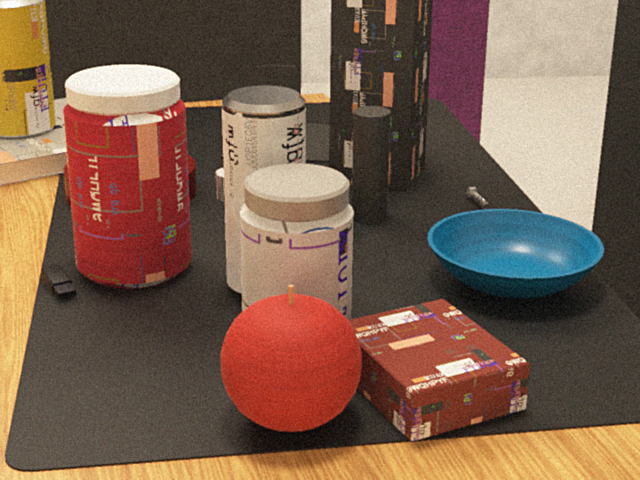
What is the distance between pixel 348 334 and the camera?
56.4 centimetres

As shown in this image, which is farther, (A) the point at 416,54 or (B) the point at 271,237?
(A) the point at 416,54

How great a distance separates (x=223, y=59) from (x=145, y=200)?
610 mm

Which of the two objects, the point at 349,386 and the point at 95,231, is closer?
the point at 349,386

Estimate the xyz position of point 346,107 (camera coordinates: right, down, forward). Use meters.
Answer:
(0.022, -0.109, 0.898)

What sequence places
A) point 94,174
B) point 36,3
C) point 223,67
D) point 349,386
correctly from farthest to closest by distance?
1. point 223,67
2. point 36,3
3. point 94,174
4. point 349,386

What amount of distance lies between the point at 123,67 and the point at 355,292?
219 millimetres

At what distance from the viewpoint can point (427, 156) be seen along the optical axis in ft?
3.264

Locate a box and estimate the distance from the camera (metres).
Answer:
[437,369], 0.582 metres

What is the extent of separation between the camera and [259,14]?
1281 mm

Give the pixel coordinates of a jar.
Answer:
(128, 175)

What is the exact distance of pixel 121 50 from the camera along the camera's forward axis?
4.109ft

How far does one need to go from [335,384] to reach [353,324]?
0.082 metres

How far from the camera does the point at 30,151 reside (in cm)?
94.0

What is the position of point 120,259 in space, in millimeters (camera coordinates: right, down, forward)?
(-132, 13, 723)

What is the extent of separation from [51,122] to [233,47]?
355 millimetres

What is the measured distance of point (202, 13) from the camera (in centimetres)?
126.2

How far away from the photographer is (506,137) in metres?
3.468

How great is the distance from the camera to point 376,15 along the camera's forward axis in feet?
2.824
